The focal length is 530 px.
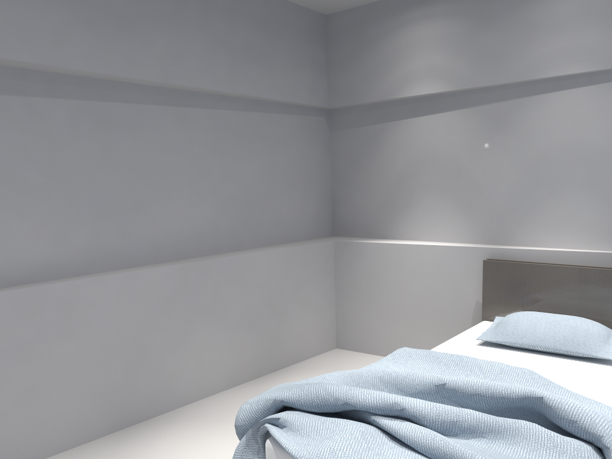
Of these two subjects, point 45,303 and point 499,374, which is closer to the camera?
point 499,374

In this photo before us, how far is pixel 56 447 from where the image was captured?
278cm

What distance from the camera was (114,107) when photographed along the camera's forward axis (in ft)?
10.1

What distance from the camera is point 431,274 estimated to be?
3877mm

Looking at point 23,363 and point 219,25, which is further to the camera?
point 219,25

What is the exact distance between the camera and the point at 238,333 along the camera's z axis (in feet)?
11.9

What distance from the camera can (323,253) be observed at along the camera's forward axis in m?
4.23

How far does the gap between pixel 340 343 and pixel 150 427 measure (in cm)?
178

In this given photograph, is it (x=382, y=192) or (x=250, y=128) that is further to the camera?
(x=382, y=192)

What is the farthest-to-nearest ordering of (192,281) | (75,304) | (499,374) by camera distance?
(192,281) > (75,304) > (499,374)

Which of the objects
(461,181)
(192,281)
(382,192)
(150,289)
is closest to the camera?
(150,289)

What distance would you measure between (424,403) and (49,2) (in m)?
2.54

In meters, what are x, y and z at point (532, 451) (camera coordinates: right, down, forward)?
(0.75, 0.74, 1.77)

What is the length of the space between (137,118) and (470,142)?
2270 millimetres

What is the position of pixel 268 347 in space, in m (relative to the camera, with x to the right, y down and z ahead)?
(-0.28, 0.86, 3.84)

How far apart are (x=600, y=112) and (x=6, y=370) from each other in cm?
361

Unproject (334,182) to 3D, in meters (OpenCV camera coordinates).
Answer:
(0.25, -0.41, 4.62)

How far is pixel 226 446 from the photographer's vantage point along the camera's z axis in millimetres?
2813

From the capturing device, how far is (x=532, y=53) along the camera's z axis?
341cm

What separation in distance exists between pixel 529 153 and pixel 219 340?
2.41m

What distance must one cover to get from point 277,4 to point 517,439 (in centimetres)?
330

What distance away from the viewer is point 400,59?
3994 millimetres

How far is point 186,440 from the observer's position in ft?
9.49
